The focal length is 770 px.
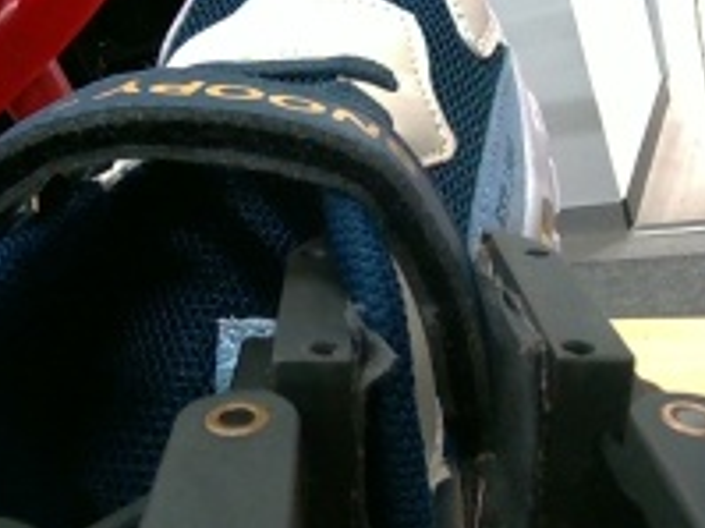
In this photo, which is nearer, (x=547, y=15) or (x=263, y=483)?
(x=263, y=483)

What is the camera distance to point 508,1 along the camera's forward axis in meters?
1.637

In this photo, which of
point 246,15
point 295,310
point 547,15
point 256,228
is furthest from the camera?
point 547,15

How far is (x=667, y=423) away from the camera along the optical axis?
69 millimetres

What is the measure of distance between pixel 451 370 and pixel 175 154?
4.1cm

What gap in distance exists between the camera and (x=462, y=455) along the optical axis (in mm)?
95

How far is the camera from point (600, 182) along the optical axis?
1.789 m

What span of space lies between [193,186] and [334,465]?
5.8 cm

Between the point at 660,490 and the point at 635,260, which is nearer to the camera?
the point at 660,490

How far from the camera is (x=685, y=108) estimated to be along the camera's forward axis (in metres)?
2.236

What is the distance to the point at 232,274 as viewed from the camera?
11.6cm

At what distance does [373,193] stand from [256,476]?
36 millimetres

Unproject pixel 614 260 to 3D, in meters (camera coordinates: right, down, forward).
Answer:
(0.592, -0.009, 1.738)

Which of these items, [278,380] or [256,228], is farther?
[256,228]

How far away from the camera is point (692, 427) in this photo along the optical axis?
0.226 ft

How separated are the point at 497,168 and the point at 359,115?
53 millimetres

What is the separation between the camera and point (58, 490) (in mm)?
115

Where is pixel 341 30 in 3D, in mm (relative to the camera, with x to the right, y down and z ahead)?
(-2, -41, 135)

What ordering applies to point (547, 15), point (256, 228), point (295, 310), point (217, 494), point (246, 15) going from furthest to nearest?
point (547, 15), point (246, 15), point (256, 228), point (295, 310), point (217, 494)

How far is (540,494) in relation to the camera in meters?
0.078

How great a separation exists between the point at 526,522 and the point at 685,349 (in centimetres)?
43.7

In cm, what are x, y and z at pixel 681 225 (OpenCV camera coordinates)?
(75.4, -9.0, 175.8)

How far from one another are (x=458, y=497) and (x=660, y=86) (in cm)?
238.4
